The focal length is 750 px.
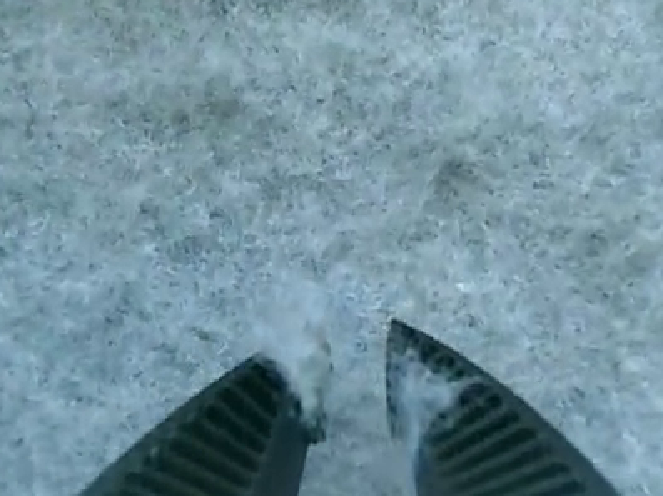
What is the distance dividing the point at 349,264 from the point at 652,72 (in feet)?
0.209

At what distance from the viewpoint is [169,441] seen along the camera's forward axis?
98 mm

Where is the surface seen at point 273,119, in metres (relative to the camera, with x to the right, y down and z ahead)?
(-0.011, -0.024, 0.138)

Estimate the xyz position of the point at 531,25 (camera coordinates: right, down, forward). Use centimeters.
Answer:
(3.6, -4.0, 13.5)

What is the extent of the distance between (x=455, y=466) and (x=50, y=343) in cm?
8.0

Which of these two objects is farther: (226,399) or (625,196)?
(625,196)

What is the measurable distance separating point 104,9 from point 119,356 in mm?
65

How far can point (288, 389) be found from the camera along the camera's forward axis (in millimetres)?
117

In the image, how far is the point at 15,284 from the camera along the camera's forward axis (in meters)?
0.141

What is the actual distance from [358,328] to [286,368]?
1.9 centimetres

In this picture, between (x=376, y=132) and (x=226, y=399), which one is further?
(x=376, y=132)

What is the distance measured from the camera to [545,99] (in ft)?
0.439

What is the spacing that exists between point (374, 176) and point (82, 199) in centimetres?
5.4

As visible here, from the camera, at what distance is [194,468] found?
94 mm

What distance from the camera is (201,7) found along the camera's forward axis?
141mm

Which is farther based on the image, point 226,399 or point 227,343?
point 227,343

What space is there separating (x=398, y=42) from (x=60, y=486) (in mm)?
100

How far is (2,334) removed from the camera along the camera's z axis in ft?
0.460

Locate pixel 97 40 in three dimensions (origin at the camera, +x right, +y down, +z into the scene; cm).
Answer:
(-4.4, -3.9, 14.2)

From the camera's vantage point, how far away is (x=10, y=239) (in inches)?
5.56

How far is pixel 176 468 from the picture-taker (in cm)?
9.3
